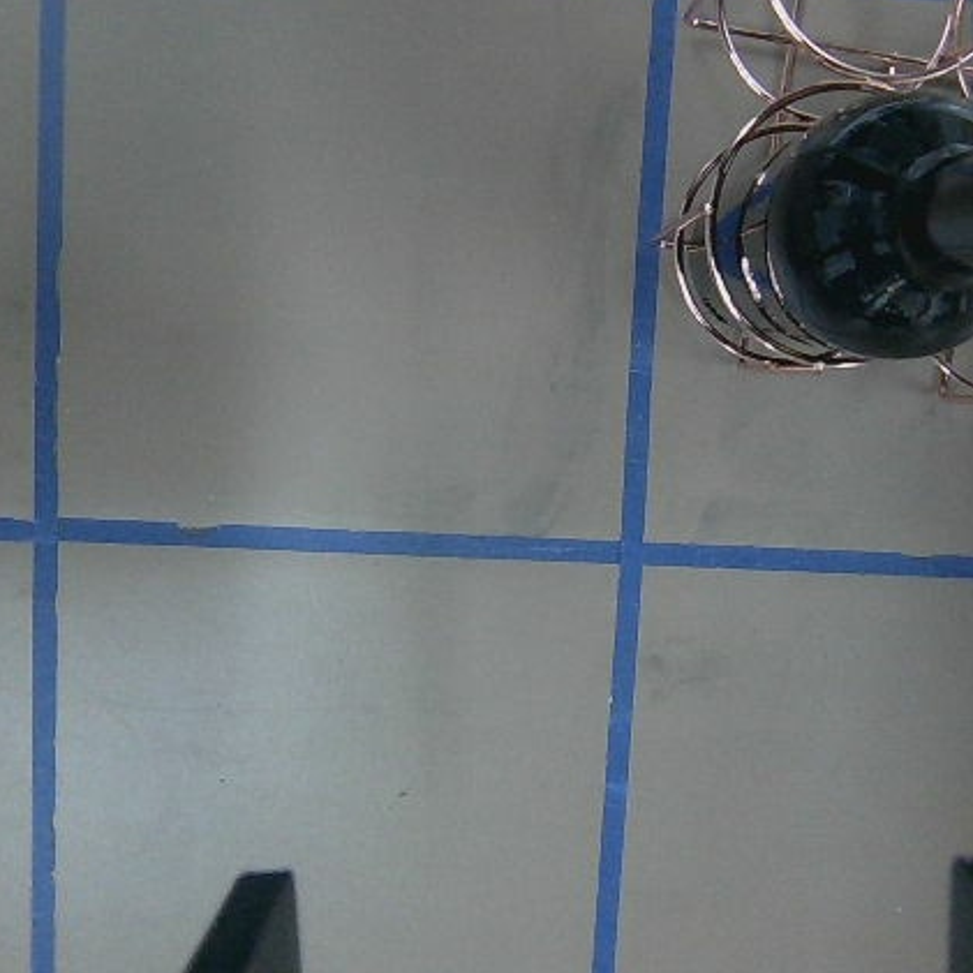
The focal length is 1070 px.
Straight-line range from the fingertips to the bottle at (914,220): 17.2 cm.
